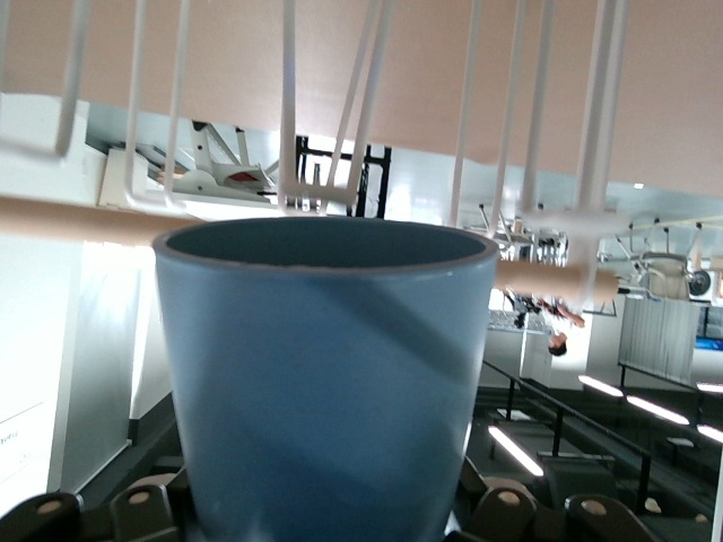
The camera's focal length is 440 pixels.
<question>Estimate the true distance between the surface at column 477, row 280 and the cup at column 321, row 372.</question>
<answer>Approximately 35 millimetres.</answer>
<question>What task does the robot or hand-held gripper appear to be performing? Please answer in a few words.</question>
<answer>Holding a blue cup</answer>
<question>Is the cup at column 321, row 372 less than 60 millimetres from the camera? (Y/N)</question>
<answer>N.</answer>
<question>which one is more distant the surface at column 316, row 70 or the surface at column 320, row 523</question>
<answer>The surface at column 316, row 70.</answer>
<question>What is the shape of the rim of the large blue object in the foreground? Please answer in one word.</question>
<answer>Round</answer>
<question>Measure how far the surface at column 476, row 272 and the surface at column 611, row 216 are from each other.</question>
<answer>Approximately 84 millimetres.</answer>
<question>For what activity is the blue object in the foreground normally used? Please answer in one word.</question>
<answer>Drinking</answer>
